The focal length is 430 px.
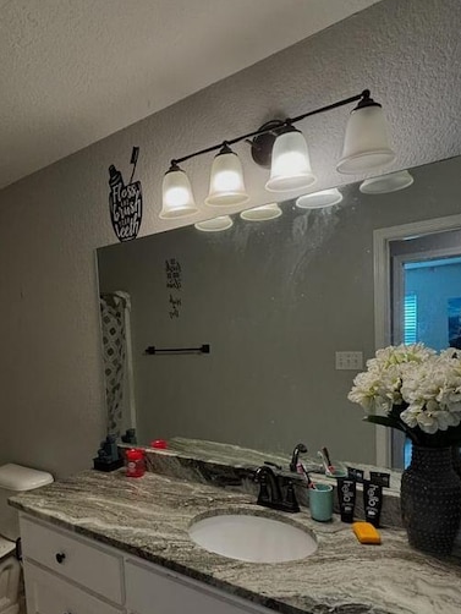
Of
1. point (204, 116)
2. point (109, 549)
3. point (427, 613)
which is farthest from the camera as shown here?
point (204, 116)

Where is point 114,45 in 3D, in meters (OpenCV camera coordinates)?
(-0.36, -0.75, 1.35)

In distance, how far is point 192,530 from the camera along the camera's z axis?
1.17 meters

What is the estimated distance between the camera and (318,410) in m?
1.37

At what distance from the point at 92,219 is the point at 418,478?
5.21 feet

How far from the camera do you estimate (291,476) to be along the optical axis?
1313 mm

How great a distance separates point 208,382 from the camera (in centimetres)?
160

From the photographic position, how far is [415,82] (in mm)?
1280

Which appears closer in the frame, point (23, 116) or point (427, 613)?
point (427, 613)

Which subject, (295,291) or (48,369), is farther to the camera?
(48,369)

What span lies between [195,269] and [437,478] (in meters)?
1.02

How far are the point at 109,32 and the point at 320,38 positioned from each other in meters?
0.60

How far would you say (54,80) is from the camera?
146 centimetres

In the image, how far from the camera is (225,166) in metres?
1.43

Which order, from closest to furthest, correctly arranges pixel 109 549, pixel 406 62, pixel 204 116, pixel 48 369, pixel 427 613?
pixel 427 613 → pixel 109 549 → pixel 406 62 → pixel 204 116 → pixel 48 369

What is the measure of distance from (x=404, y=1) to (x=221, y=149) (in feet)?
1.83

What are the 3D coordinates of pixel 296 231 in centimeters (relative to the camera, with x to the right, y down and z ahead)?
(19, -22, 144)

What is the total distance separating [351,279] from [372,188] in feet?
0.82

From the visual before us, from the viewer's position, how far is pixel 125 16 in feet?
4.10

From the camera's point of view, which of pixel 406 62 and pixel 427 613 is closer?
pixel 427 613

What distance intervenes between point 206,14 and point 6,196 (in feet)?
4.94

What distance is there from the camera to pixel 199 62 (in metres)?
1.49

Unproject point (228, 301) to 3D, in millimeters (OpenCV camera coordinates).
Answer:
(-20, -7, 1564)
